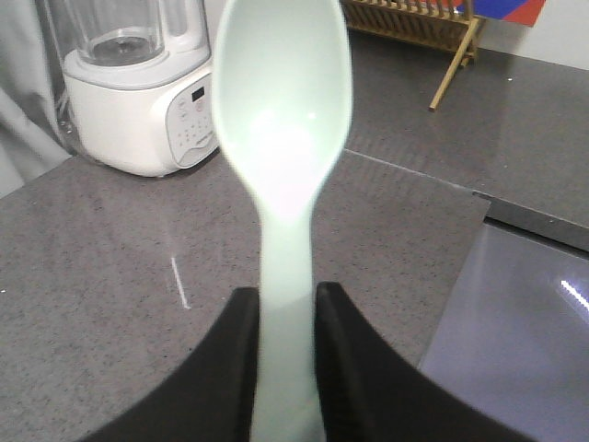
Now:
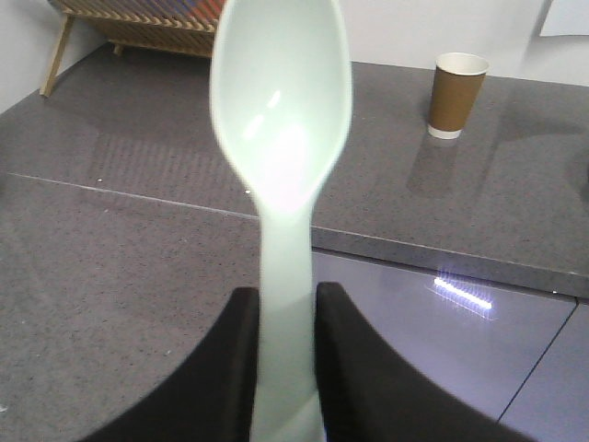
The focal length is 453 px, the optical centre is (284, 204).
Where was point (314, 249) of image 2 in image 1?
[497, 224]
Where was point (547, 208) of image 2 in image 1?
out of view
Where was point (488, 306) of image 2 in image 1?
out of view
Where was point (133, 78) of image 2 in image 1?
hidden
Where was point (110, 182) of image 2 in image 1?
hidden
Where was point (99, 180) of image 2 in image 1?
hidden
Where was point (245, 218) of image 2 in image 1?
[439, 183]
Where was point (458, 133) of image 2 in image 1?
out of view
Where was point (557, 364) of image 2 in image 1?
out of view
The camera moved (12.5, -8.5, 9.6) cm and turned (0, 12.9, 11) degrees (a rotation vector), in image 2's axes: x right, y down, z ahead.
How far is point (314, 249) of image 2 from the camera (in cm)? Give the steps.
In image 1: (497, 224)
Lens distortion: small
Without the rotation = (497, 224) rotated by (0, -12.9, -11) degrees = (383, 194)
Disparity in x = 383 − 314 = 69 px
Pixels from centre = 383 − 284 = 99 px
Depth = (focal length × move right − pixels from centre × move ahead) / disparity = (453 × 12.5 − 99 × 9.6) / 69 = (5662.5 − 950.4) / 69 = 4712.1 / 69 = 68.3 cm
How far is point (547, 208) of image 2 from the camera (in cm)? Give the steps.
In image 1: out of view, so can't triangulate
Depth ≈ 68.1 cm
